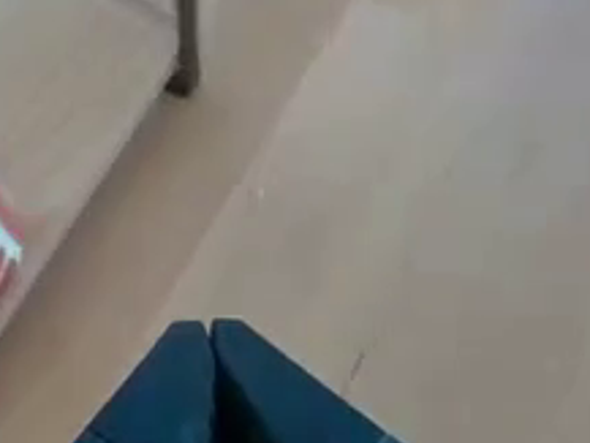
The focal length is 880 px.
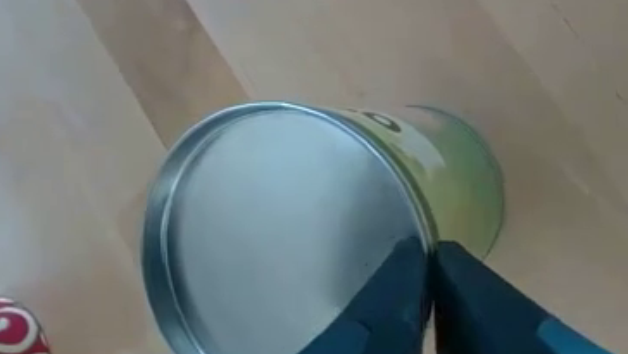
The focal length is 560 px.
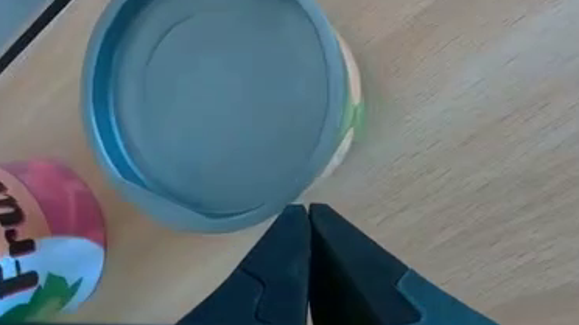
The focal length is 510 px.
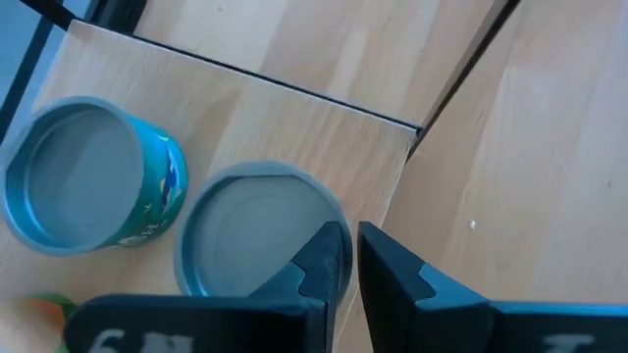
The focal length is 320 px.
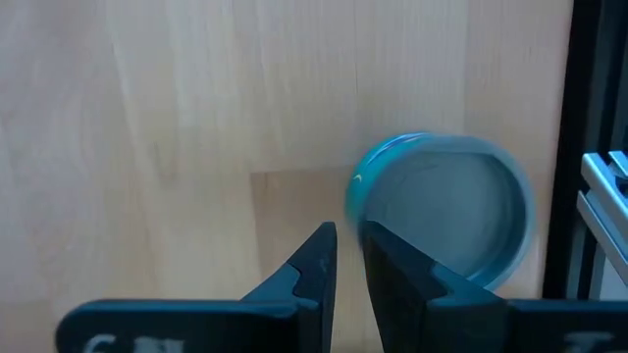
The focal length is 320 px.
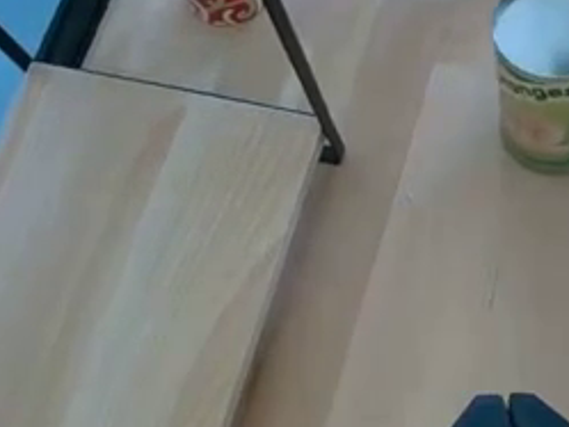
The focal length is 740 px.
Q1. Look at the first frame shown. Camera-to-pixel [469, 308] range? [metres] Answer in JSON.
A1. {"estimate_m": 0.350}

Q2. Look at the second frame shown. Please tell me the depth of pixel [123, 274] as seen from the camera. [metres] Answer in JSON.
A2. {"estimate_m": 0.271}

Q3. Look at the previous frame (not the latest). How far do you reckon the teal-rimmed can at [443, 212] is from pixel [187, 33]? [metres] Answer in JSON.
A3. {"estimate_m": 0.127}

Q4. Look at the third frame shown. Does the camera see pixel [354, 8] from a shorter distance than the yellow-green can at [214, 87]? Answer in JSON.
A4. {"estimate": false}

